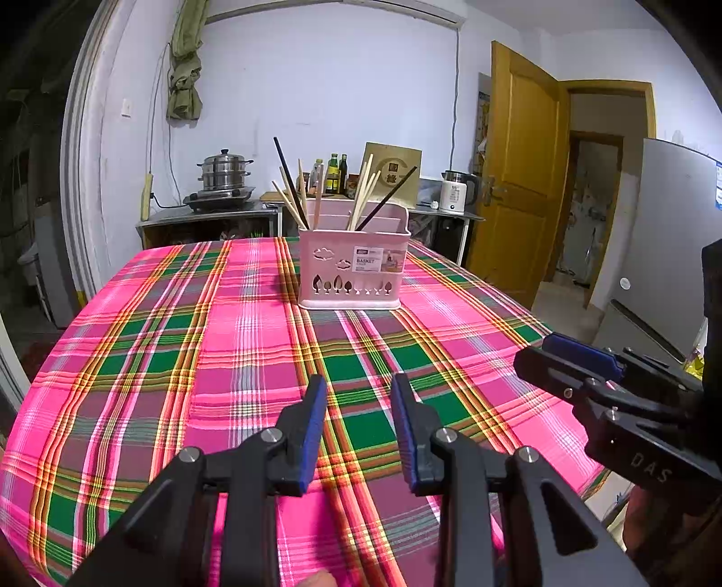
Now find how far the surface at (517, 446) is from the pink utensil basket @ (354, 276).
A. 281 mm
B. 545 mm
A.
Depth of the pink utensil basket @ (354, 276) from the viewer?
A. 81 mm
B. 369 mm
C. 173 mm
B.
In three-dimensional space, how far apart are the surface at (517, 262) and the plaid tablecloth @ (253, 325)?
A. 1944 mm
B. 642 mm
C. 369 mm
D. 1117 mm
A.
